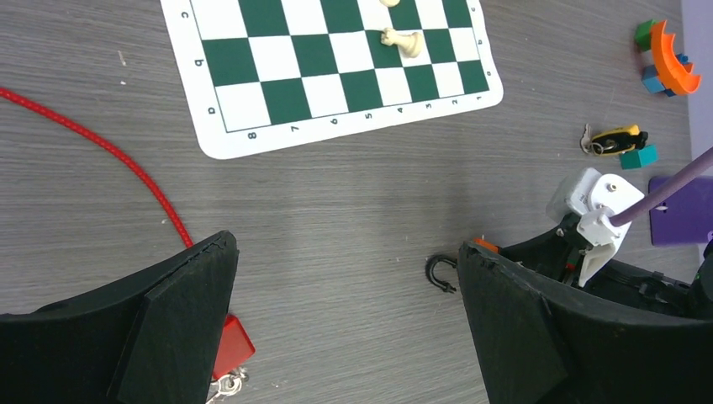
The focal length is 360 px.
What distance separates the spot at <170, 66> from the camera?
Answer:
Approximately 0.269 meters.
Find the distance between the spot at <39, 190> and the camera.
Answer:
0.231 meters or so.
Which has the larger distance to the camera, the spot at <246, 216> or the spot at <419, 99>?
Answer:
The spot at <419, 99> is the more distant one.
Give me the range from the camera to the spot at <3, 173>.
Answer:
Depth: 0.224 meters.
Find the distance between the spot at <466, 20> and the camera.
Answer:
It's about 0.409 meters away.
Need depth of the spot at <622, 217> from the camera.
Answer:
About 0.234 meters from the camera.
